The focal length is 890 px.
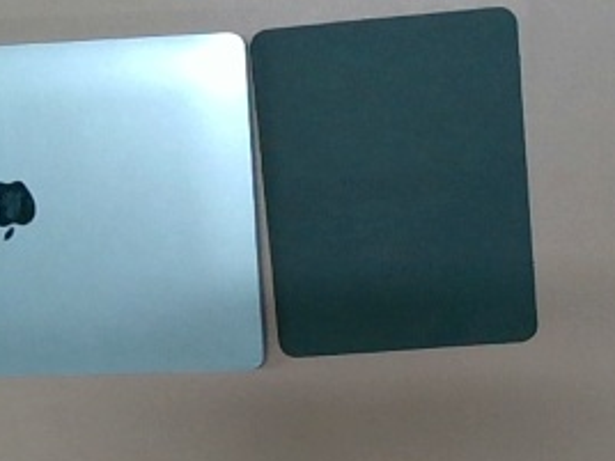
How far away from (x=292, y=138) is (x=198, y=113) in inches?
2.35

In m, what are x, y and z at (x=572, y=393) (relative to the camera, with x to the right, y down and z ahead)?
(0.168, 0.103, 0.563)

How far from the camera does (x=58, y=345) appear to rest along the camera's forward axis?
574mm

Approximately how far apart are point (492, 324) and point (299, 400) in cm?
13.3

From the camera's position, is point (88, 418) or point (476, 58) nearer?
point (476, 58)

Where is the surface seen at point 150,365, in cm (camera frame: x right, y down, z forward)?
(-10.0, 8.5, 57.3)

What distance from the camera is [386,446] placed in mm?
580

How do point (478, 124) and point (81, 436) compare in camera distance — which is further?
point (81, 436)

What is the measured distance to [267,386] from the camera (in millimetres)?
581

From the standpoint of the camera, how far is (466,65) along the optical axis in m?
0.54

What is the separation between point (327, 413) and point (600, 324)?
0.597 ft

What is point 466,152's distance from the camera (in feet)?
1.78

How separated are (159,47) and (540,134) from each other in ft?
0.78

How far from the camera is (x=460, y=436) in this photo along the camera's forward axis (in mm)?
574

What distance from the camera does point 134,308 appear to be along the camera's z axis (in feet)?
1.86

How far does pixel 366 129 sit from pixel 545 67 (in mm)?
115

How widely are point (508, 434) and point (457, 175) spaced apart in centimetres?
17.0

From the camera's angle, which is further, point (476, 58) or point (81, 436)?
point (81, 436)

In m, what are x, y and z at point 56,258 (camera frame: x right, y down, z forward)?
(-0.158, 0.017, 0.564)

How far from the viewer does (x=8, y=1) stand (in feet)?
1.83

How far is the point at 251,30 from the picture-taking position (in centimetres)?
54.6
